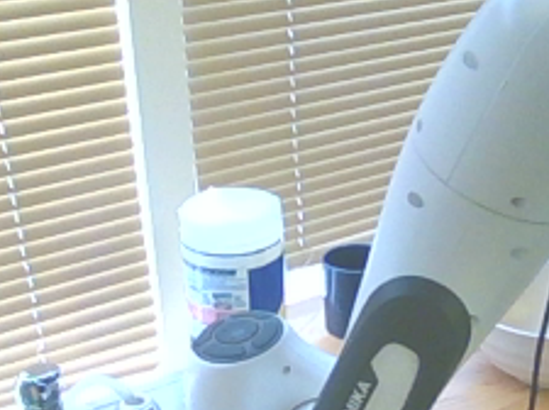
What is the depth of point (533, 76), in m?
0.476
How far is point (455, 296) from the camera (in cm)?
52.7
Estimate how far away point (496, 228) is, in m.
0.519
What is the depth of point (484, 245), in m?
0.523
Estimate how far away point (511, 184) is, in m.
0.503
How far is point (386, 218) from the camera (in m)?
0.555
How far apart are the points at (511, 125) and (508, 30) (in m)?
0.047
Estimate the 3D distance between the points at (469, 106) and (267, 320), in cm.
26.4
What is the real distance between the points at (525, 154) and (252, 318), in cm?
28.1
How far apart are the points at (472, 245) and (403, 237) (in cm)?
3.8
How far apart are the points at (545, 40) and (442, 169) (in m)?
0.087
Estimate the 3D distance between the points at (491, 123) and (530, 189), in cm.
4.1
